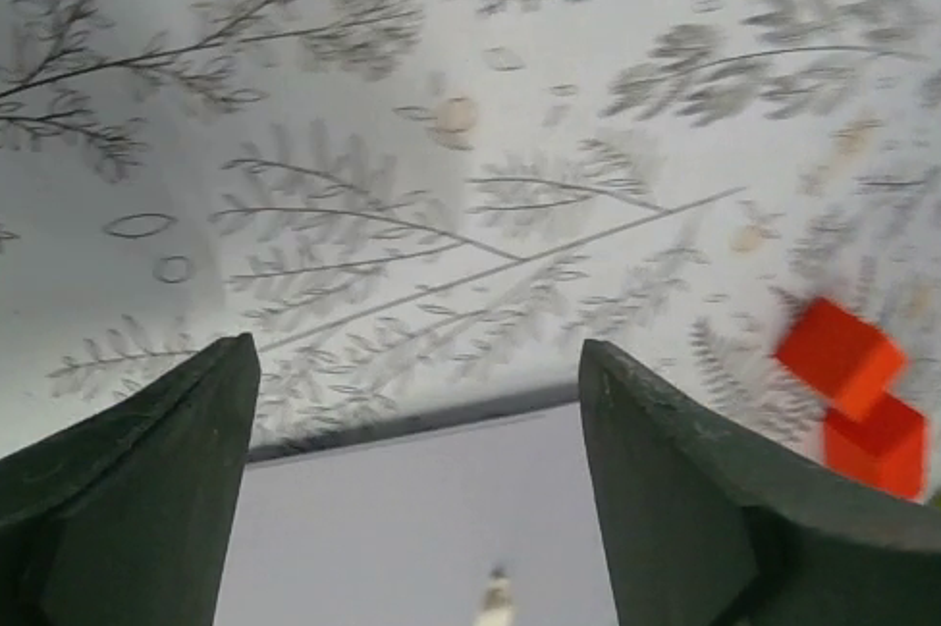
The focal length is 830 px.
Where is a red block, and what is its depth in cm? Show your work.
Location: (880, 445)
Edge pixels: (824, 420), (924, 456)
Apparent span = √((924 - 824)² + (456 - 420)²) = 106 px
True span ≈ 3.6 cm
Depth = focal length · true span / apparent span = 830 · 3.6 / 106 = 28.2 cm
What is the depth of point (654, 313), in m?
0.223
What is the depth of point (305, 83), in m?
0.146
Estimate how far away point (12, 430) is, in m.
0.150
